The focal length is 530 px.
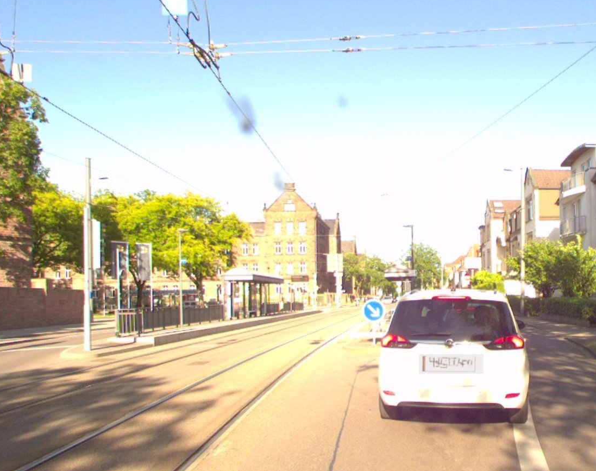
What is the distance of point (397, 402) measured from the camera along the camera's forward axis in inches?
224

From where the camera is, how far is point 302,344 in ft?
57.8

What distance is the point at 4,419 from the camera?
26.2 ft

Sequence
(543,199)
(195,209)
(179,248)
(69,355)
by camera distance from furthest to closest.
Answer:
(195,209) > (179,248) > (543,199) > (69,355)

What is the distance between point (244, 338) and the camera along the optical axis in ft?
71.0

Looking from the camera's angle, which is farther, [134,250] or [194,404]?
[134,250]

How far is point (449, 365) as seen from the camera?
18.4 ft

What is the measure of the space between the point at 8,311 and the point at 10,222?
14992 mm

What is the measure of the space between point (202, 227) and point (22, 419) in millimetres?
50645

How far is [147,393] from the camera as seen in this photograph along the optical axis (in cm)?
939

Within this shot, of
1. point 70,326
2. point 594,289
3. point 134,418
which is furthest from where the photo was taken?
point 70,326

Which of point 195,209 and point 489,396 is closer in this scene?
point 489,396

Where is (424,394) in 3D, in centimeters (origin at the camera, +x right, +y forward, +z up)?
(142, 557, -174)

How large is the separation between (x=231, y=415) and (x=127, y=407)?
69.8 inches

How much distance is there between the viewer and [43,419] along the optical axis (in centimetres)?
776

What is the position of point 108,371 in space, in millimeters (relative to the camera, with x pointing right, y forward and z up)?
(-3975, 12719, -3041)

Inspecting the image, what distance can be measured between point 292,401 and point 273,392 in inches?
38.4

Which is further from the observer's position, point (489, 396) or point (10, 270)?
point (10, 270)

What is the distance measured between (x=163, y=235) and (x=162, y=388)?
50806mm

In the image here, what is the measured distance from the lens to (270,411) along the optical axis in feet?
23.7

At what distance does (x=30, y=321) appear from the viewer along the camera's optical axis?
32314 millimetres

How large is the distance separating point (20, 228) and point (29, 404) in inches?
1494

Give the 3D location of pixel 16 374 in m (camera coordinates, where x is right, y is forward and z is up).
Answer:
(-5.83, 12.93, -3.05)
